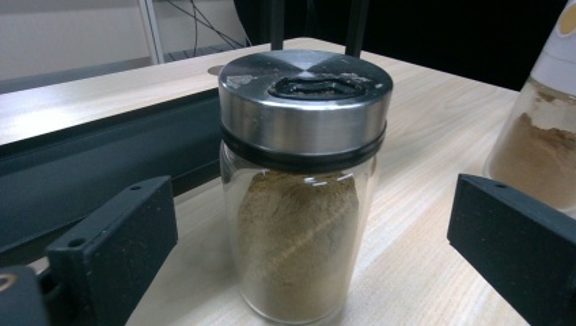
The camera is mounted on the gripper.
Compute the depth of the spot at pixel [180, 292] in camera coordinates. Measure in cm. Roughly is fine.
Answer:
18 cm.
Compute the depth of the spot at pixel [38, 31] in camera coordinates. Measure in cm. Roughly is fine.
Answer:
103 cm.
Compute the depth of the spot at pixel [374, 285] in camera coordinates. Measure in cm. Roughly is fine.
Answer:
18 cm.
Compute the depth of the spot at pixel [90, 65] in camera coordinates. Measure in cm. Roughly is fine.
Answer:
117 cm.
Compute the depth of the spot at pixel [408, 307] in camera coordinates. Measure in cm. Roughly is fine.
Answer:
17 cm.
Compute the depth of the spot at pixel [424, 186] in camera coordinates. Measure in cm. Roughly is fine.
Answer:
26 cm.
